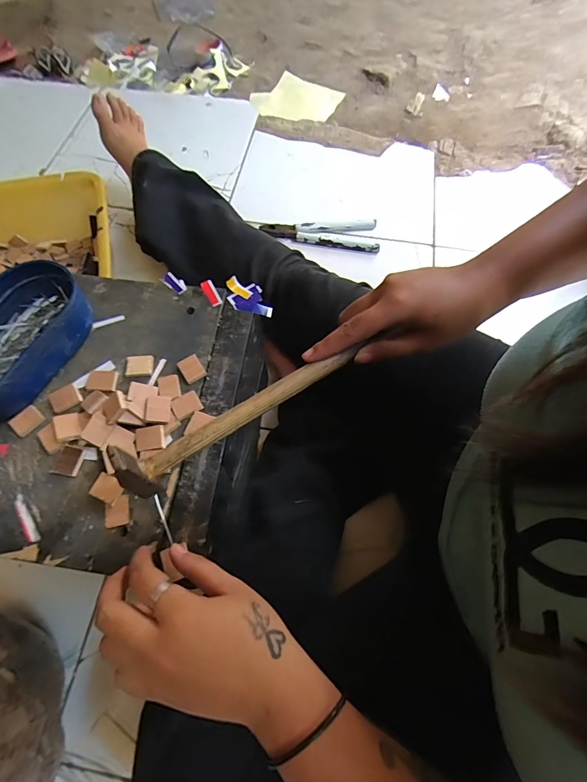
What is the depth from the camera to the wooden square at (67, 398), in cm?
34.6
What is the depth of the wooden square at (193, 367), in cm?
35.6
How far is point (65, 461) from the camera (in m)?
0.319
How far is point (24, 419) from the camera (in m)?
0.341
